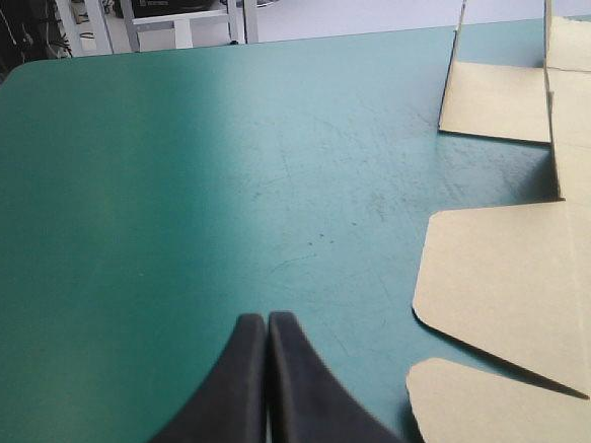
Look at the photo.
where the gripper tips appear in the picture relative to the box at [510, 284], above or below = below
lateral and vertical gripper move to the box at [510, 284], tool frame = 0.171 m right / 0.094 m down
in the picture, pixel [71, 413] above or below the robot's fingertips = below
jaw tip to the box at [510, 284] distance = 0.284 m
